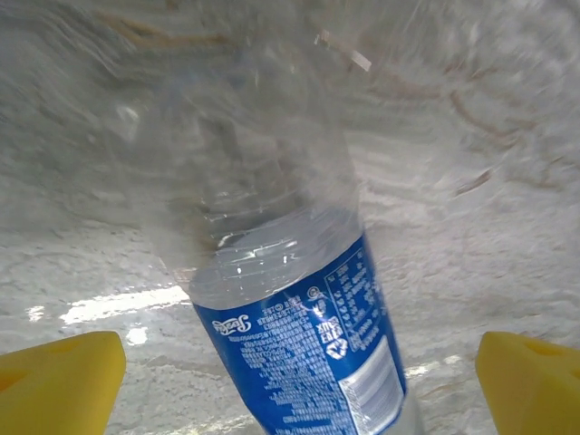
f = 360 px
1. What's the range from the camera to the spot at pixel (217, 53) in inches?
5.0
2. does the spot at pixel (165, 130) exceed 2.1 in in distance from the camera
yep
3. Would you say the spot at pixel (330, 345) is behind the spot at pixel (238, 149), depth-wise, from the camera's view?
nope
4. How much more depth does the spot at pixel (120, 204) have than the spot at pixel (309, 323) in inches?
0.9
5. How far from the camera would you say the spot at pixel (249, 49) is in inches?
5.1
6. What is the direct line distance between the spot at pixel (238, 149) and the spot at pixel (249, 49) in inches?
1.5
